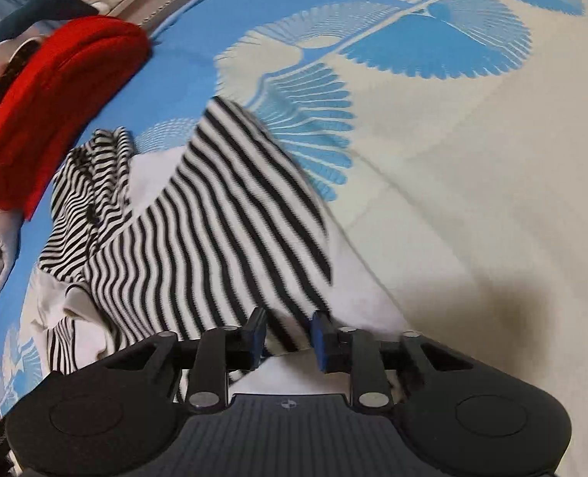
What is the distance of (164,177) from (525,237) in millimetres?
322

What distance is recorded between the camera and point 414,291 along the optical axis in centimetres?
16.2

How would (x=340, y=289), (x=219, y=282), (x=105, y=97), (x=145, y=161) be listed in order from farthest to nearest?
(x=105, y=97)
(x=145, y=161)
(x=219, y=282)
(x=340, y=289)

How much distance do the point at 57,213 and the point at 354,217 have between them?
51.6cm

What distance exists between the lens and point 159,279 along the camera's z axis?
23.0cm

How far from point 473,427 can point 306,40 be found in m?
0.377

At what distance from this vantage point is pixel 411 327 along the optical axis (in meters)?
0.155

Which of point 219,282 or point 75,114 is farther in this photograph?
point 75,114

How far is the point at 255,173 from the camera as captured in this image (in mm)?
221

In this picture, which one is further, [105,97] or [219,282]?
[105,97]

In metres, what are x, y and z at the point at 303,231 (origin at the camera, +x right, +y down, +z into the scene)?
(0.006, -0.005, 0.197)

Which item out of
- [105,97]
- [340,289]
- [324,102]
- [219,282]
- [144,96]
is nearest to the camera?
[340,289]

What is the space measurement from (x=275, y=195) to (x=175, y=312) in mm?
116

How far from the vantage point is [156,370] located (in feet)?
0.211

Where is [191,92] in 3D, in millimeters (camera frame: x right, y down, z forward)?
(-140, -204, 347)

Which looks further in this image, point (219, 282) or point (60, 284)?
point (60, 284)

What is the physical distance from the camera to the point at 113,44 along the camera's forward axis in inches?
16.54

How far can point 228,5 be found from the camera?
0.450 m

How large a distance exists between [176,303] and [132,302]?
0.065m

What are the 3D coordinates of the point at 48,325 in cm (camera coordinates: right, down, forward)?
(-38.0, 12.9, 31.0)

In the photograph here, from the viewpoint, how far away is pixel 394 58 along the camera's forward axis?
0.762 feet

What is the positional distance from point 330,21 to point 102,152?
14.64 inches

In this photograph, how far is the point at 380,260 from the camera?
0.177 meters
